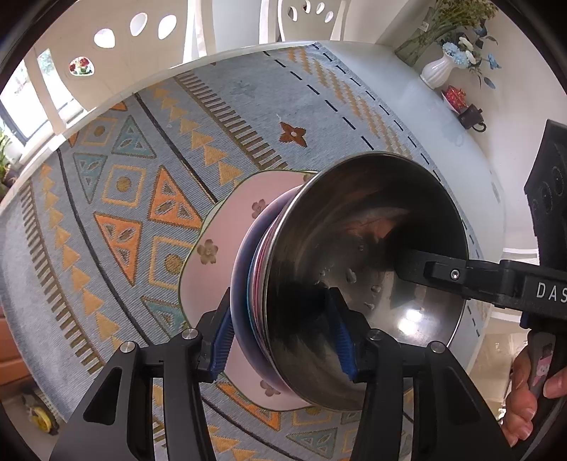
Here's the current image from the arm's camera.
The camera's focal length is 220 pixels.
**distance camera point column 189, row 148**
7.9 inches

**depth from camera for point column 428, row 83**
19.5 inches

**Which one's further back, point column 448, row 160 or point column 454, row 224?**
point column 448, row 160

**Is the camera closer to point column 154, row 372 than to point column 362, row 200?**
yes

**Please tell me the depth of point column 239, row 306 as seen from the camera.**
3.8 inches

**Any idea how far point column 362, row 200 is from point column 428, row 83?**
31.7 inches

